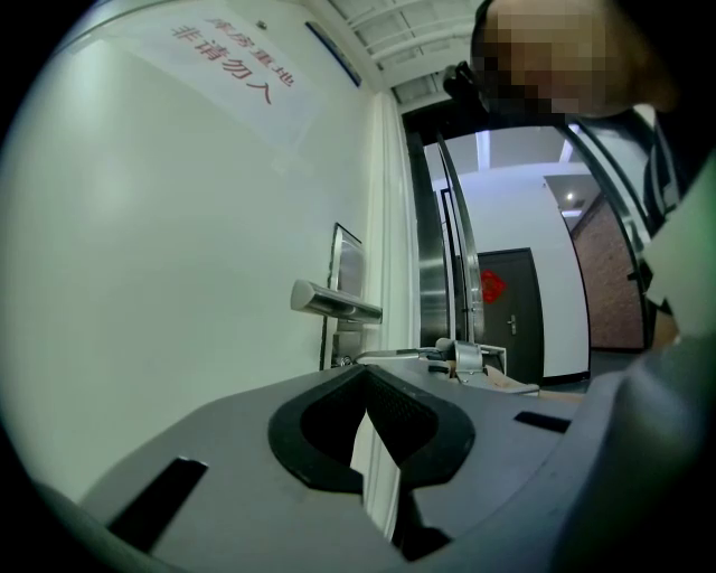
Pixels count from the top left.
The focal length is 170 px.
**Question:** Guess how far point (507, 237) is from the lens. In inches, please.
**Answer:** 105.4 inches.

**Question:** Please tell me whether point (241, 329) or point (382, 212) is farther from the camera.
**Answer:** Point (382, 212).

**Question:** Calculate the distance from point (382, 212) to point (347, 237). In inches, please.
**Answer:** 4.6 inches.

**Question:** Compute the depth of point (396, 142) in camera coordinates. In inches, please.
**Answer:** 17.8 inches.

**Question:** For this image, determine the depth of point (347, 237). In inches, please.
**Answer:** 10.0 inches.

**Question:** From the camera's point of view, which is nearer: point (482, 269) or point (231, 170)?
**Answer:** Point (231, 170).

